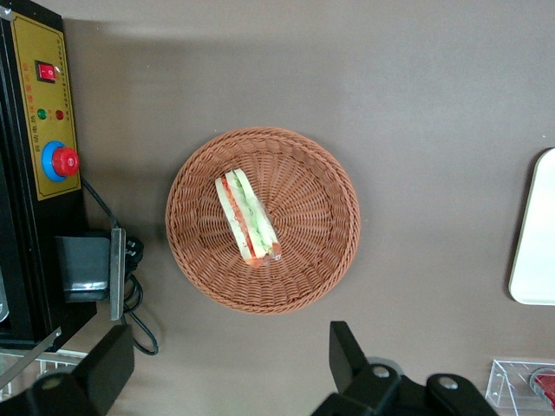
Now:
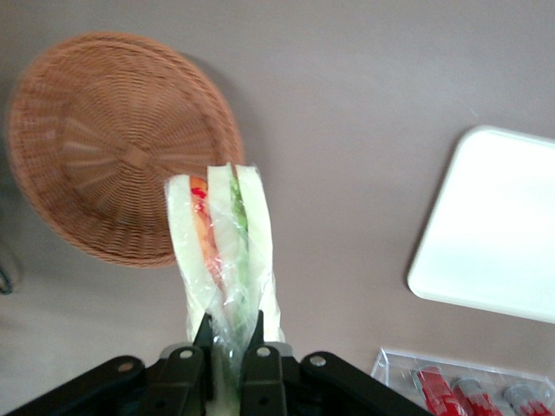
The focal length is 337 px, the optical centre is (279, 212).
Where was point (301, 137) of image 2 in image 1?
[397, 181]
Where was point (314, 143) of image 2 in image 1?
[409, 184]
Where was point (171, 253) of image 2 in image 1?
[302, 297]
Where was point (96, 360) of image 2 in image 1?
[230, 407]
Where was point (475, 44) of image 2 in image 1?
[535, 82]
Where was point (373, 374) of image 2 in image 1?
[489, 386]
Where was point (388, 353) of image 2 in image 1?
[501, 362]
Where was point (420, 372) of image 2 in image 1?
[535, 377]
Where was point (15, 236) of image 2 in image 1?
[159, 302]
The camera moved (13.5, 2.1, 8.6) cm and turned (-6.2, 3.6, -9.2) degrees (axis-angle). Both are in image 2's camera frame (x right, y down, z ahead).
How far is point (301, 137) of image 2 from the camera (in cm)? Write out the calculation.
Same point in image 1: (397, 181)
Lens distortion: small
Corrected for the turn = (397, 181) rotated by (6.2, -3.6, 9.2) degrees = (381, 162)
Shift in x = 381 - 301 = 80 px
Pixels from centre = 381 - 279 = 102 px
Depth = (focal length * move right - pixels from centre * move ahead) / shift = (337 * 13.5 - 102 * 8.6) / 80 = (4549.5 - 877.2) / 80 = 3672.3 / 80 = 45.9 cm
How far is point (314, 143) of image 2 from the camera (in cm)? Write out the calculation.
Same point in image 1: (409, 184)
Lens distortion: small
Corrected for the turn = (409, 184) rotated by (6.2, -3.6, 9.2) degrees = (392, 167)
Shift in x = 392 - 314 = 78 px
Pixels from centre = 392 - 279 = 113 px
Depth = (focal length * move right - pixels from centre * move ahead) / shift = (337 * 13.5 - 113 * 8.6) / 78 = (4549.5 - 971.8) / 78 = 3577.7 / 78 = 45.9 cm
